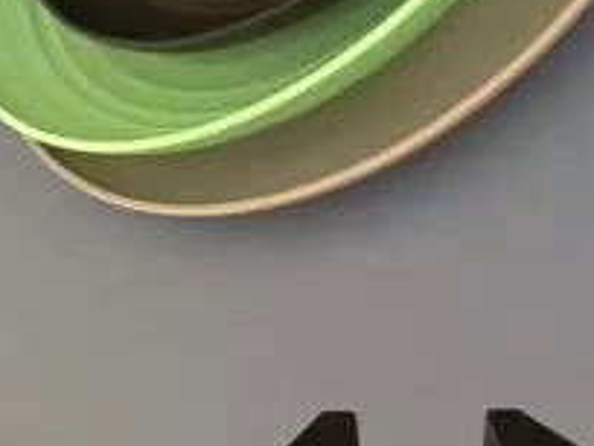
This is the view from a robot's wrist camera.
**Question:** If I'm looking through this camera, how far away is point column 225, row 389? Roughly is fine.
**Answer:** 272 millimeters.

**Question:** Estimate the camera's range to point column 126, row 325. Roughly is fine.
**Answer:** It's 301 millimeters away.

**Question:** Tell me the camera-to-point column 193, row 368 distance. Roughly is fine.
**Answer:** Maybe 281 millimeters.

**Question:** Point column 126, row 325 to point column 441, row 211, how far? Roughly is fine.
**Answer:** Best guess: 110 millimeters.

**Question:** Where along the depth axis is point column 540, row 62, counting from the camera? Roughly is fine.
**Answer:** Its depth is about 252 millimeters.

